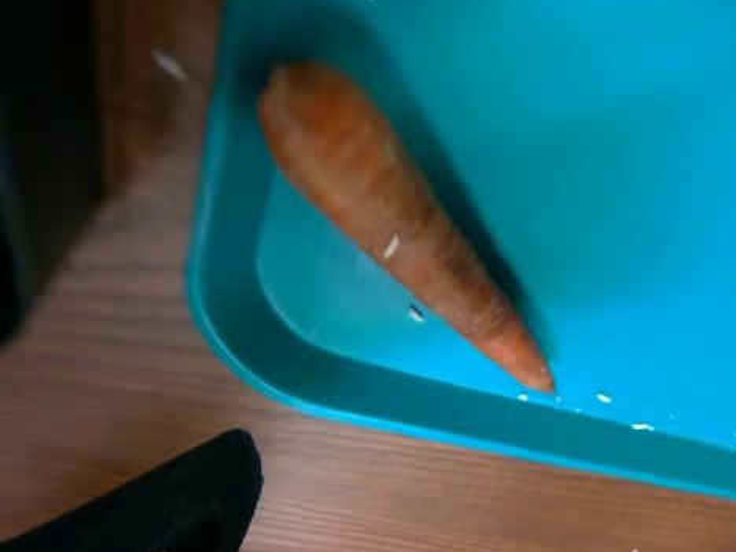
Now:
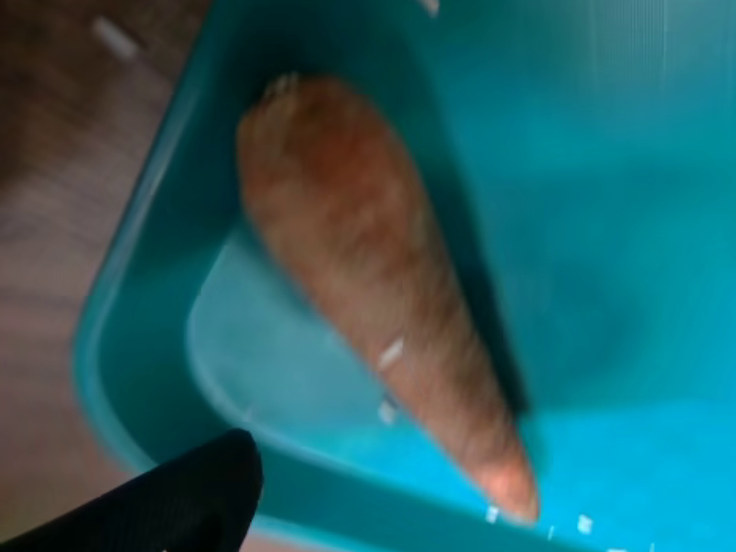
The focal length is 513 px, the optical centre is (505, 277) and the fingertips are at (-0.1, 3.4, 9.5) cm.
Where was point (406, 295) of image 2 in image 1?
[391, 203]
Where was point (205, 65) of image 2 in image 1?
[227, 73]
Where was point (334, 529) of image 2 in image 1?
[391, 415]
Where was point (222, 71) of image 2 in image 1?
[240, 73]
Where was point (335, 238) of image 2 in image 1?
[330, 168]
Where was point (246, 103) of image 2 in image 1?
[259, 91]
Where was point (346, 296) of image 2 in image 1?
[348, 210]
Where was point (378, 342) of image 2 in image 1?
[380, 244]
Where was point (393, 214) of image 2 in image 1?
[369, 145]
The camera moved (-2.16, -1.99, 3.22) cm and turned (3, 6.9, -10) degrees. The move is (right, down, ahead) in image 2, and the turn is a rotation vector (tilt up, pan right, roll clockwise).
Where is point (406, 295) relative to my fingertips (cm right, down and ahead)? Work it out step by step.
Match in image 1: (391, 203)
Lens distortion: small
Without the rotation = (391, 203) rotated by (-3, -6.9, 10) degrees = (338, 204)
Disparity in y = 204 − 295 = -91 px
Pixels from centre = 204 − 277 = -73 px
Depth = (focal length × move down − pixels from centre × move ahead) / disparity = (513 × (-1.99) − (-73) × 3.22) / (-91) = (-1020.87 − (-235.06)) / (-91) = -785.81 / (-91) = 8.6 cm
Right of the camera = (x − centre x) × depth / focal length = (406 − 505) × 8.6 / 513 = -1.7 cm
Down from the camera = (y − centre y) × depth / focal length = (295 − 277) × 8.6 / 513 = 0.3 cm
Offset = (right, down, depth) − fingertips = (-1.7, 0.3, 8.6) − (-0.1, 3.4, 9.5) = (-1.6, -3.1, -0.9) cm
Between the fingers? no
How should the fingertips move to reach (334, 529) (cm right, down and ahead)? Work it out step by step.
Match in image 1: (391, 415)
Lens distortion: small
Without the rotation = (391, 415) rotated by (-3, -6.9, 10) degrees = (296, 421)
Disparity in y = 421 − 529 = -108 px
Pixels from centre = 421 − 277 = 144 px
Depth = (focal length × move down − pixels from centre × move ahead) / disparity = (513 × (-1.99) − 144 × 3.22) / (-108) = (-1020.87 − 463.68) / (-108) = -1484.55 / (-108) = 13.7 cm
Right of the camera = (x − centre x) × depth / focal length = (334 − 505) × 13.7 / 513 = -4.6 cm
Down from the camera = (y − centre y) × depth / focal length = (529 − 277) × 13.7 / 513 = 6.7 cm
Offset = (right, down, depth) − fingertips = (-4.6, 6.7, 13.7) − (-0.1, 3.4, 9.5) = (-4.5, 3.3, 4.2) cm
Between the fingers? no
